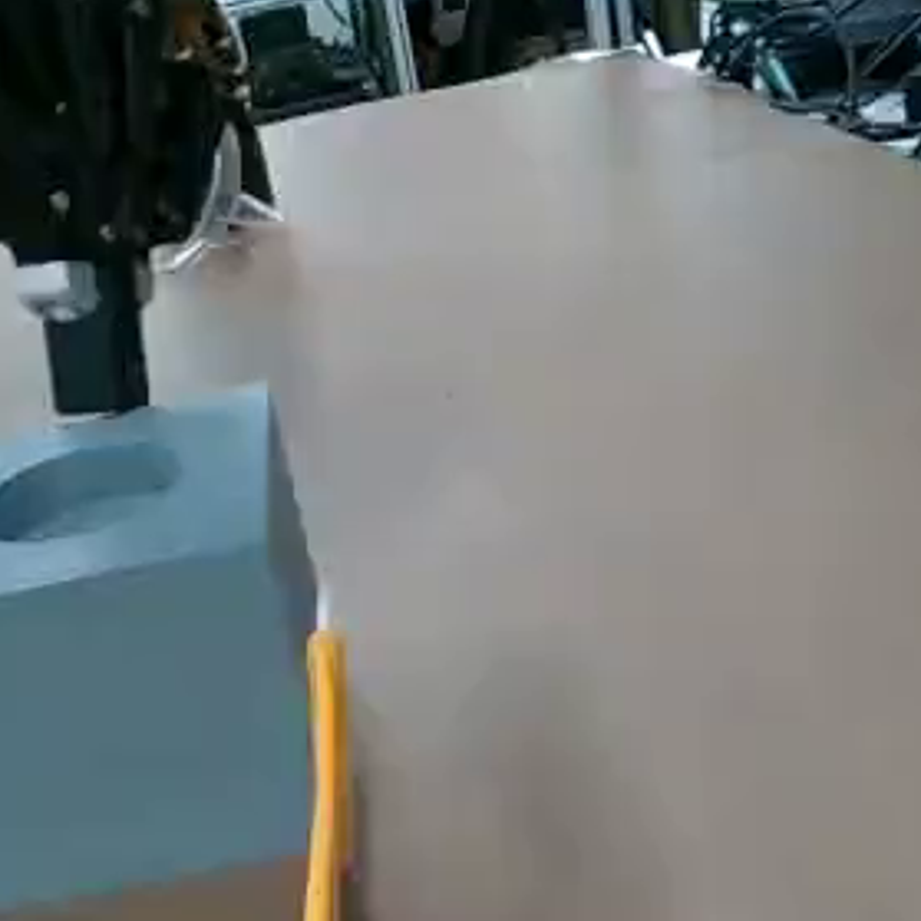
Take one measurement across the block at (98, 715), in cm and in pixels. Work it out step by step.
Real span ≈ 11.2 cm
Edge pixels: (39, 434), (134, 883)
Span in the image = √((134 - 39)² + (883 - 434)²) = 459 px
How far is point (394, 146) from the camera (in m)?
1.11
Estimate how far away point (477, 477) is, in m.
0.46
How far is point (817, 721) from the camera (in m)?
0.30
